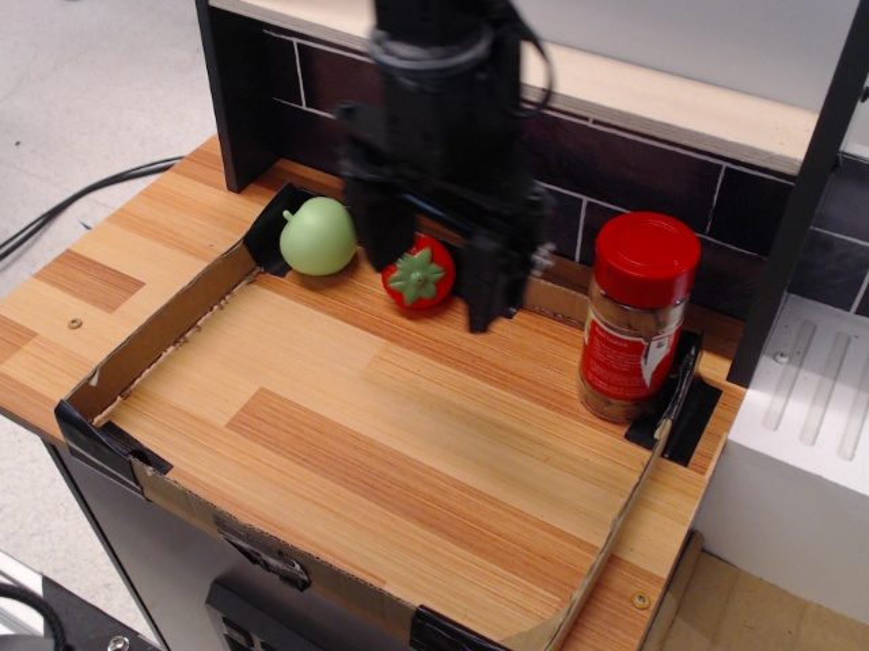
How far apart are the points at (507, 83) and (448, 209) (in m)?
0.05
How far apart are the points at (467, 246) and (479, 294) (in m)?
0.02
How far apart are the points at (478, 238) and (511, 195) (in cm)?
1.9
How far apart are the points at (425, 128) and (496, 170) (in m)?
0.03
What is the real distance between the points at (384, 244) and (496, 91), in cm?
9.0
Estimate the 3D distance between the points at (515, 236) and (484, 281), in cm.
2.0
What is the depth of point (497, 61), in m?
0.28
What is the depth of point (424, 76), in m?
0.26
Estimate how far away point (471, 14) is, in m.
0.26
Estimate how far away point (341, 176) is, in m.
0.33
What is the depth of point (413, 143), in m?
0.29
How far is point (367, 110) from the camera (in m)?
0.32
